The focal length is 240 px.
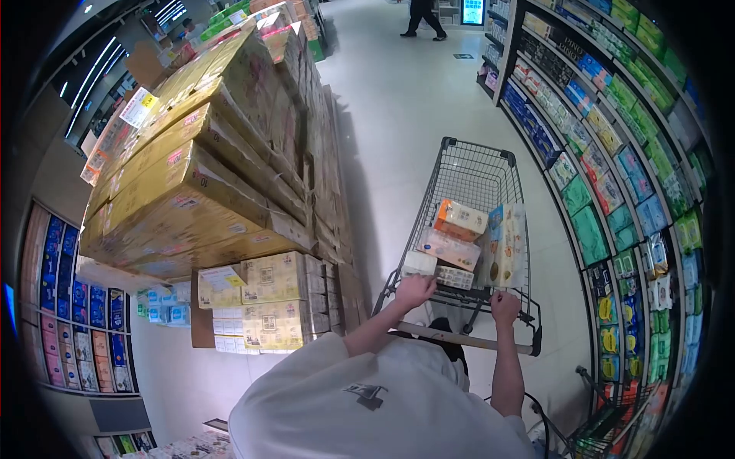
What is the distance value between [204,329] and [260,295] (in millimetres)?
324

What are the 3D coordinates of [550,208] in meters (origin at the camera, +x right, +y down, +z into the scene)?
(1.491, -0.190, 1.421)

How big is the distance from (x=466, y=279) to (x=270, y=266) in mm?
681

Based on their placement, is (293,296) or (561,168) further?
(561,168)

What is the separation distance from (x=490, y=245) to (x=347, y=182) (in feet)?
4.157

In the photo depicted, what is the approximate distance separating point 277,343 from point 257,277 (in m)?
0.220

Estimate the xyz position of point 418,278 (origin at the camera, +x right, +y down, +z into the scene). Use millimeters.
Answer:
(156, 128, 634)

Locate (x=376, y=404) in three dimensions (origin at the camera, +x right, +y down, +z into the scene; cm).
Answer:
(1.7, 21.8, 23.9)

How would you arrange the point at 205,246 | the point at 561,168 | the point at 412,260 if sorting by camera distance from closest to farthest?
the point at 205,246 < the point at 412,260 < the point at 561,168

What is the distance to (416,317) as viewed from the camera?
4.599ft

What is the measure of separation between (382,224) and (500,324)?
1268 mm

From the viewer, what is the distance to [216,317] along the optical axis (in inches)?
28.96

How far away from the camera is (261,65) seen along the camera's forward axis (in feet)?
1.885

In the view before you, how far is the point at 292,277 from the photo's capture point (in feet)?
2.216

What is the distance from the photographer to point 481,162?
1019mm

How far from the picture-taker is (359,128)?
2.015 metres

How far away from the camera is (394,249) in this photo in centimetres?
167.9

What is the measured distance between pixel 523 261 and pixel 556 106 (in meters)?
1.518

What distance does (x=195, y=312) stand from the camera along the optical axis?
2.264ft

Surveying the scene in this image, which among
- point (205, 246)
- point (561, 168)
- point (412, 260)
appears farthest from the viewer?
point (561, 168)

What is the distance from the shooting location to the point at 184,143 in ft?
0.988
